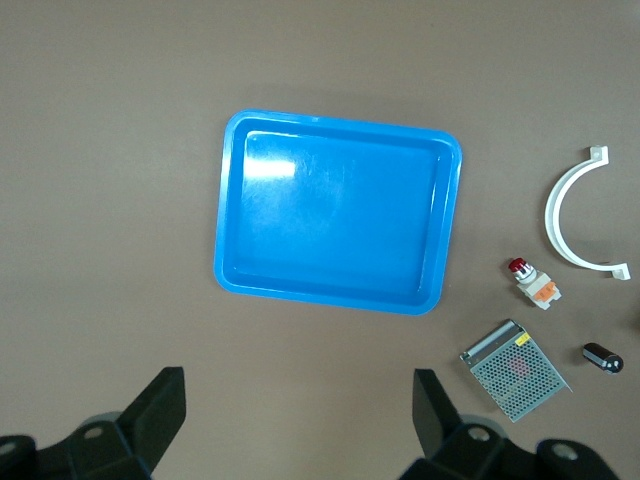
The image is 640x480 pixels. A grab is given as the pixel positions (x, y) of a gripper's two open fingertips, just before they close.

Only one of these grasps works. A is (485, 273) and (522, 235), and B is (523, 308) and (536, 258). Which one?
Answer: B

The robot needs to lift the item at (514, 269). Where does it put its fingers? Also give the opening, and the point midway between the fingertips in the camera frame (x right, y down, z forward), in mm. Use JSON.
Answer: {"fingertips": [[514, 294], [544, 266]], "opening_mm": 60, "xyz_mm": [310, 55, 580]}

